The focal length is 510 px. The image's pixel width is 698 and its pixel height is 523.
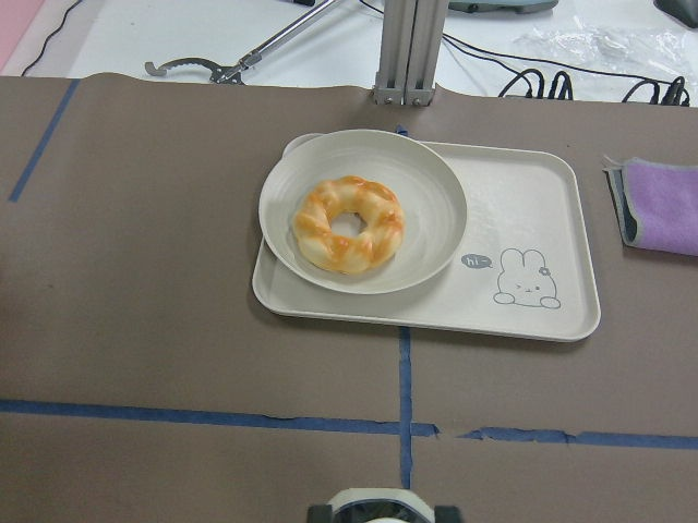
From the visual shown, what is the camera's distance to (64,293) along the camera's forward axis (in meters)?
0.456

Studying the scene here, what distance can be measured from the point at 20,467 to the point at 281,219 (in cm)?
28.8

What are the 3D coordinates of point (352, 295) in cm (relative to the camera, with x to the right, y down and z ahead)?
(0.3, 2.8, 45.5)

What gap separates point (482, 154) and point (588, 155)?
120mm

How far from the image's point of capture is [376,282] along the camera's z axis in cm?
45.9

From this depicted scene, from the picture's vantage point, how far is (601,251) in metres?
0.492

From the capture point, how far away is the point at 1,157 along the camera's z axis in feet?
1.786

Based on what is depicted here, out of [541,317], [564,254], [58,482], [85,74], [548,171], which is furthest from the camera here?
[85,74]

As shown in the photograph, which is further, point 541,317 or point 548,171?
point 548,171

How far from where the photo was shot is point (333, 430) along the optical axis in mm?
395

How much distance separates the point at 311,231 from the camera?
460 mm

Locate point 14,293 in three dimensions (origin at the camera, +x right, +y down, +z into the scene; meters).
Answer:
(-0.301, 0.026, 0.455)

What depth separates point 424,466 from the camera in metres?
0.382

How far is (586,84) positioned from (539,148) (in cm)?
31.6

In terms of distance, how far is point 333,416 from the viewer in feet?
1.318

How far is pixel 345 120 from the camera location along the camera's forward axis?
0.585 meters

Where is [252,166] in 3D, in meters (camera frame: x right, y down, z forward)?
(-0.104, -0.105, 0.543)

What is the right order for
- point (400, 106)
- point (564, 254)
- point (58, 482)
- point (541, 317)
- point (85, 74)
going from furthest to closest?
point (85, 74)
point (400, 106)
point (564, 254)
point (541, 317)
point (58, 482)

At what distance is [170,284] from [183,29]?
0.574 meters

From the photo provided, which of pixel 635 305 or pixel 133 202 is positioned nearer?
pixel 635 305

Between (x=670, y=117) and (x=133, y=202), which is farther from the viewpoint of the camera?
(x=670, y=117)

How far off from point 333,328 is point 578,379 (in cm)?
21.0

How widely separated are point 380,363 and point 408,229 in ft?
0.458
